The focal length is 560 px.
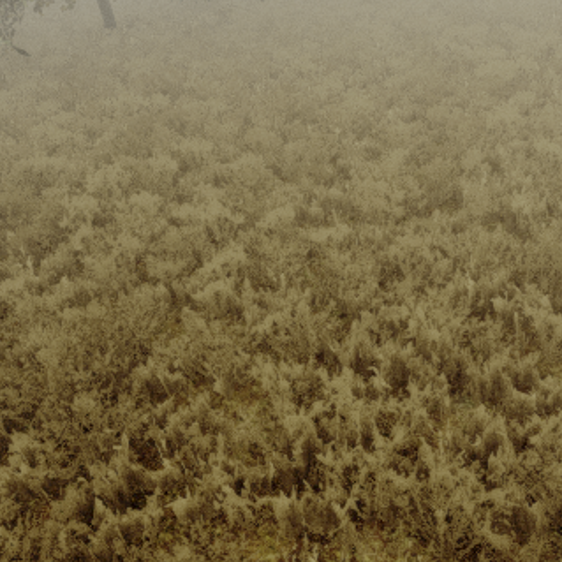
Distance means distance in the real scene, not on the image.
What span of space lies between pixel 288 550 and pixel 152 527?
867 millimetres

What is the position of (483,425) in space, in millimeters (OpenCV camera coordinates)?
(1389, 968, 3943)

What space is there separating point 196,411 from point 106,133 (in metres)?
6.85

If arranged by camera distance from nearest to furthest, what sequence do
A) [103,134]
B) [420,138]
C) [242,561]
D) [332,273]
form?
[242,561]
[332,273]
[420,138]
[103,134]

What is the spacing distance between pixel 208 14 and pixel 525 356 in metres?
17.6

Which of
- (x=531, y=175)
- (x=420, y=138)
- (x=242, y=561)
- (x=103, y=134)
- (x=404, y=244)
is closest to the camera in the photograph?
(x=242, y=561)

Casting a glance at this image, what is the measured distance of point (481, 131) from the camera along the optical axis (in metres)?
7.60

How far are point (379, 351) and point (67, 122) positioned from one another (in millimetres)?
8307

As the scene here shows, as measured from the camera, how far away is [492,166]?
7421 millimetres

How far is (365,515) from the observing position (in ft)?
11.9

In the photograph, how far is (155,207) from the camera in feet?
22.6

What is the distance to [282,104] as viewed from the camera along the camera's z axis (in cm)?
944

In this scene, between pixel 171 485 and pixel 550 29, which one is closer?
pixel 171 485

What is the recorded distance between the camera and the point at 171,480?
4059 mm

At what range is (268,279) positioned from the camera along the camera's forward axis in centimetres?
581

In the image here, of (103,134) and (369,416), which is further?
(103,134)

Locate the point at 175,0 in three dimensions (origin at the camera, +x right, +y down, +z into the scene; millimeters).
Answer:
(-4414, -11766, 22620)

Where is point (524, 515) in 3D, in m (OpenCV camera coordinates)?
(1.46, 1.38, 3.49)

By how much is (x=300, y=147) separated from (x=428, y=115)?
2011 mm

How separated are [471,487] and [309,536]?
3.56 feet

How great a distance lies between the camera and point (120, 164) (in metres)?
8.40

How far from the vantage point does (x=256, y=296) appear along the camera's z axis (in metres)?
5.48

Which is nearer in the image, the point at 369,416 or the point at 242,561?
the point at 242,561
